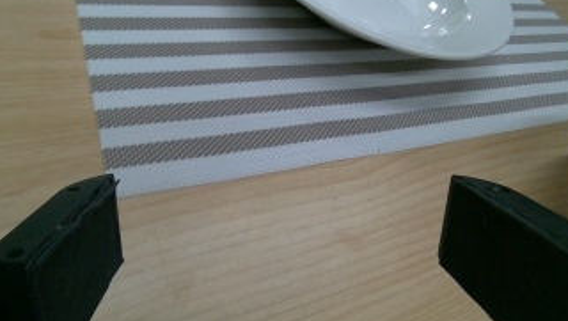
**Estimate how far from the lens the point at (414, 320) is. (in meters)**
About 0.170 m

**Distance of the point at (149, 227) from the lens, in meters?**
About 0.151 m

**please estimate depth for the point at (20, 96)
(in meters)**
About 0.163 m

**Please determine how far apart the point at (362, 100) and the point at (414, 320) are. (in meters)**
About 0.128 m

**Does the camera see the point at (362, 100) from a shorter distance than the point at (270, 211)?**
Nope

